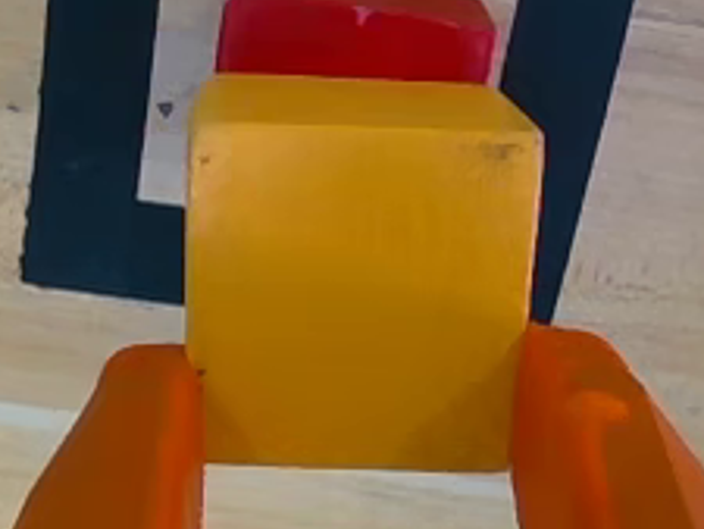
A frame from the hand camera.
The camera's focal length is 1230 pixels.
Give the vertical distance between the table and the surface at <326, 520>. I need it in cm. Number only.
0.0
